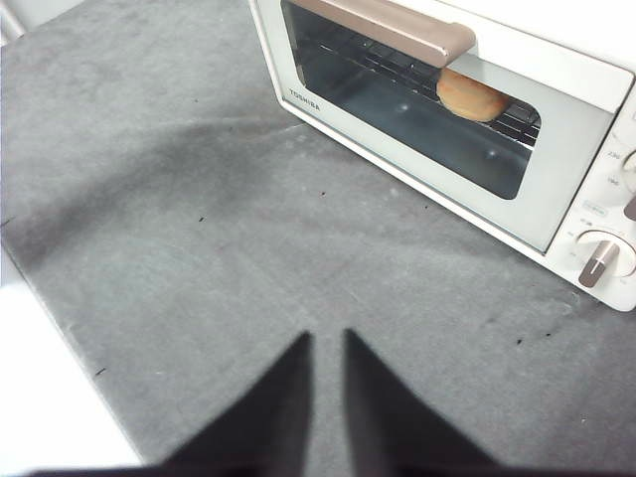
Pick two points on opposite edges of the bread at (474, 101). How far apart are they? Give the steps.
Physical size ≈ 4.9 cm
Edges: (436, 83), (499, 114)
Size in pixels = √((499 - 436)² + (114 - 83)²) = 70 px
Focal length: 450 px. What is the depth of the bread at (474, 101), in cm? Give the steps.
Depth = focal length × physical size / size in pixels = 450 × 4.9 / 70 = 31.5 cm
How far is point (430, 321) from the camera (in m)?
0.354
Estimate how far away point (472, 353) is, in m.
0.336
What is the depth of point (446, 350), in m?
0.340
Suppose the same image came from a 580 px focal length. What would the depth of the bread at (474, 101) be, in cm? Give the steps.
Depth = focal length × physical size / size in pixels = 580 × 4.9 / 70 = 40.6 cm
